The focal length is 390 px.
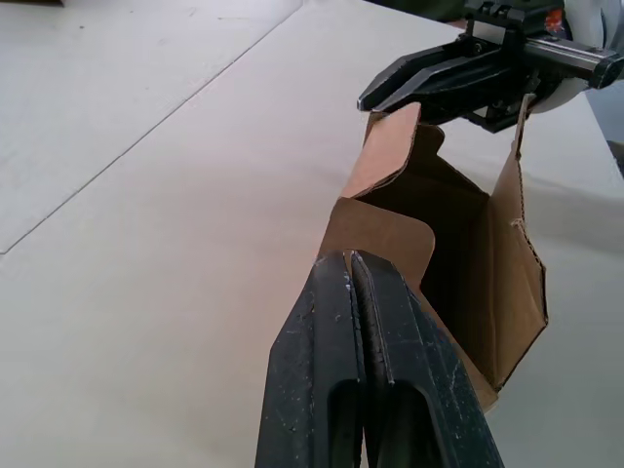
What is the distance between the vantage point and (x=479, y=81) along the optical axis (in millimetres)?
168

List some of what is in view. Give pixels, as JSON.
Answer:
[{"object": "box", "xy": [459, 263]}]

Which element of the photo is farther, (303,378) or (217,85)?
(217,85)

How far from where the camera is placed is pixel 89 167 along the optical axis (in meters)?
0.26

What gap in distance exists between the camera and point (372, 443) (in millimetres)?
60

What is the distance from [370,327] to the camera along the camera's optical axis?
0.07 meters

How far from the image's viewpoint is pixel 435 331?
6.6 centimetres

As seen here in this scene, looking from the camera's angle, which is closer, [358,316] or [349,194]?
[358,316]

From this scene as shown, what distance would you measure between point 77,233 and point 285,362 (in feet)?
0.71

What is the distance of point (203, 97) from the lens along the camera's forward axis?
0.34 meters

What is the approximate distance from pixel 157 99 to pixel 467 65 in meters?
0.26

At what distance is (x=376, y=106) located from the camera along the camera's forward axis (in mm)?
174

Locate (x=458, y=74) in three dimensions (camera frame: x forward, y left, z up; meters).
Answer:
(0.169, -0.065, 0.069)

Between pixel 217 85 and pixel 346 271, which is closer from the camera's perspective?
pixel 346 271

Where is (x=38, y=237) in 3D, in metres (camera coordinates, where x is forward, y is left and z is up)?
(0.222, 0.160, -0.003)

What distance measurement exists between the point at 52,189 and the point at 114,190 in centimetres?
3.7

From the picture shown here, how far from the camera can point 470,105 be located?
0.568 feet

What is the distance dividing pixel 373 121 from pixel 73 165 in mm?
213
